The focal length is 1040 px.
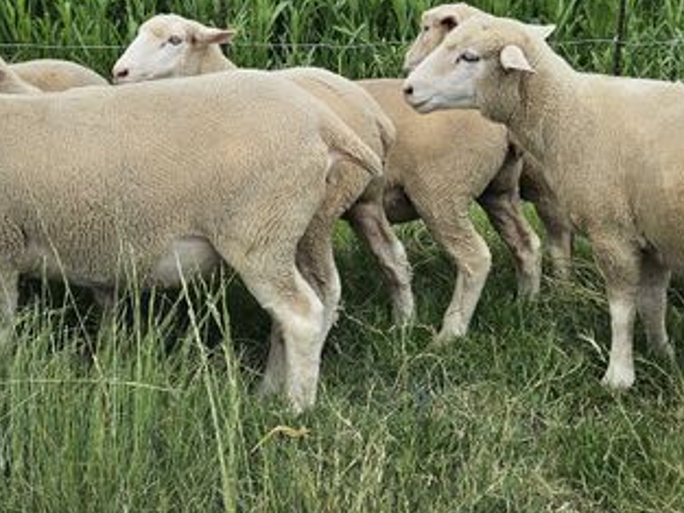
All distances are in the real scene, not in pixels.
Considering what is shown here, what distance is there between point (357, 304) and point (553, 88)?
57.9 inches

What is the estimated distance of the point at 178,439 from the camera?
9.83ft

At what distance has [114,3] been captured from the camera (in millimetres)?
8214

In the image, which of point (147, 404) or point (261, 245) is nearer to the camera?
point (147, 404)

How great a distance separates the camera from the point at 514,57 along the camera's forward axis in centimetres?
403

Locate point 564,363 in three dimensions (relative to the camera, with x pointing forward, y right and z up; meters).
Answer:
(4.14, 0.87, -0.41)

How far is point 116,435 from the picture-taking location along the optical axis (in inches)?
115

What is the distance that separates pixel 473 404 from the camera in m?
3.82

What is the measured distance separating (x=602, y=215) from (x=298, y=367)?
4.28ft

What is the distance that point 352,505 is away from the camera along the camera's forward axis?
2923 mm

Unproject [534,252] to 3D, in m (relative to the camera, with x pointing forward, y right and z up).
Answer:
(5.22, 0.96, 0.03)

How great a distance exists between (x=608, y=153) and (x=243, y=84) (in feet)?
4.67

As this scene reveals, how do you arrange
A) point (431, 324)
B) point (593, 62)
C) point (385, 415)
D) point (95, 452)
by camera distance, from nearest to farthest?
point (95, 452) → point (385, 415) → point (431, 324) → point (593, 62)

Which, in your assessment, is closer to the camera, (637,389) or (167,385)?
(167,385)

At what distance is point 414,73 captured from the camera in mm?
4284

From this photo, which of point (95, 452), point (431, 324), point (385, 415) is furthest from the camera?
point (431, 324)

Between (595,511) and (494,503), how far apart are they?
31cm

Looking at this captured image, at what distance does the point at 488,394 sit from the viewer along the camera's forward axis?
3894 mm

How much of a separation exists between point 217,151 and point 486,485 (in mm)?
1449

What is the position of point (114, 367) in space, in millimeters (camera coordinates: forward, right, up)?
(3058, -655, -317)

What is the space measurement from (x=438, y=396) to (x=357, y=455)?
0.73 metres

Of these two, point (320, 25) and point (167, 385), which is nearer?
point (167, 385)

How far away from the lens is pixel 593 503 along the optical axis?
320 cm
